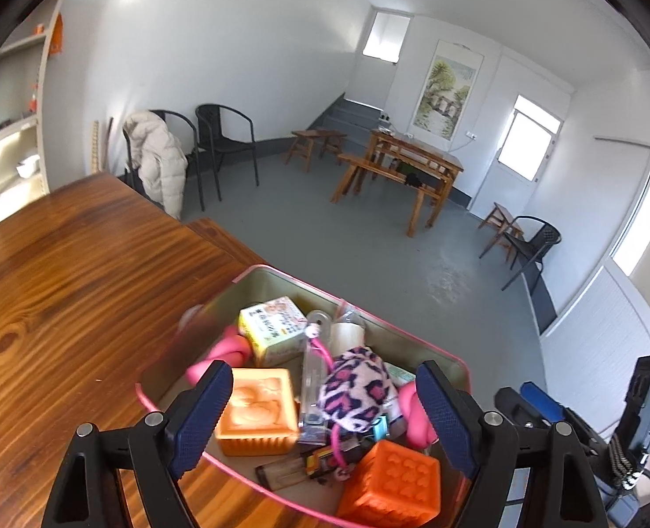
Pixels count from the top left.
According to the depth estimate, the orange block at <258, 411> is 0.16 m from the camera.
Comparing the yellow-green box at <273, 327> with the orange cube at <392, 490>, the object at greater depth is the yellow-green box.
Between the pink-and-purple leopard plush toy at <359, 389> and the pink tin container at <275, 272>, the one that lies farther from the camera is the pink tin container.
